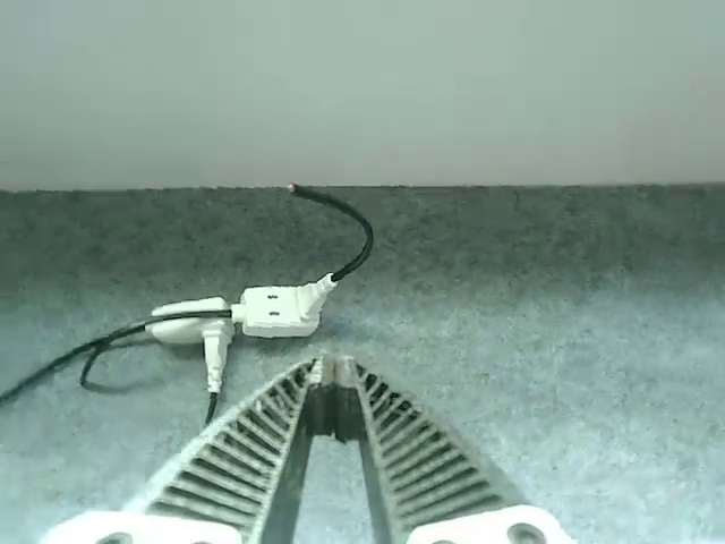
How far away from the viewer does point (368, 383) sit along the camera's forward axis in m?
0.116

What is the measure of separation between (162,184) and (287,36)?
0.567ft

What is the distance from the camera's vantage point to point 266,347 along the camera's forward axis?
35.8 centimetres

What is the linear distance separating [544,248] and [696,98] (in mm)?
141

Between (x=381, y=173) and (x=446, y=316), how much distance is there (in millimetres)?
127

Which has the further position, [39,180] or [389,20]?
[39,180]

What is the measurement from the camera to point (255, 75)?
32.7 centimetres

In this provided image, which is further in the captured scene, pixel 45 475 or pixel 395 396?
pixel 45 475

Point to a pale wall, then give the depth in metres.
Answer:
(364,78), 0.331 metres

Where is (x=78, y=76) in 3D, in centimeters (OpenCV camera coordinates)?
(-19.0, -12.5, 32.7)

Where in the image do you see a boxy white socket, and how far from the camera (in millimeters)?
(279,308), 342 millimeters

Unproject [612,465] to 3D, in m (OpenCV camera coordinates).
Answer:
(0.143, 0.116, 0.311)

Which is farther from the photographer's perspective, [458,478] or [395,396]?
[395,396]

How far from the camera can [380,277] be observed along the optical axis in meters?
0.382

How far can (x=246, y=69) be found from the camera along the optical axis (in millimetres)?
324

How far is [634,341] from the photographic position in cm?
35.0

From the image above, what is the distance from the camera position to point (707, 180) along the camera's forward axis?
41.7cm

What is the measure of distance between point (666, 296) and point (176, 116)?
368mm

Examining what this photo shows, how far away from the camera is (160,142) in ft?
1.229
